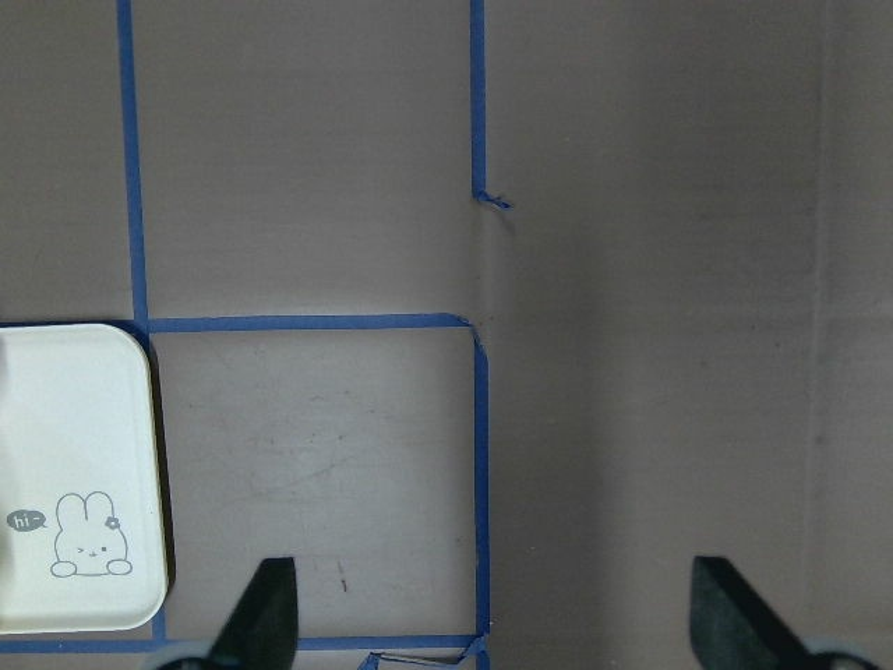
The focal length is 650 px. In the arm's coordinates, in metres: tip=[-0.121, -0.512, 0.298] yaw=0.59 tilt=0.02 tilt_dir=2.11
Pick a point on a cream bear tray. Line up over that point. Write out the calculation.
Cream bear tray: at (81, 533)
Spot straight below the gripper: (467, 382)
Error right in the image ≈ -0.283 m
Error up in the image ≈ -0.109 m
Image right, in the arm's axes = (cos(yaw), sin(yaw)) = (cos(0.59), sin(0.59)) = (0.831, 0.556)
Image up, in the arm's axes = (-sin(yaw), cos(yaw)) = (-0.556, 0.831)
Move = error right × image right + error up × image up = -0.283 × (0.831, 0.556) + (-0.109) × (-0.556, 0.831) = (-0.175, -0.248) m
New position = tip + move = (-0.121, -0.512) + (-0.175, -0.248) = (-0.296, -0.760) m
Distance to move = √((-0.175)² + (-0.248)²) = 0.304 m
Lined up before moving (within 0.02 m)? 0.304 ≥ 0.02, so no
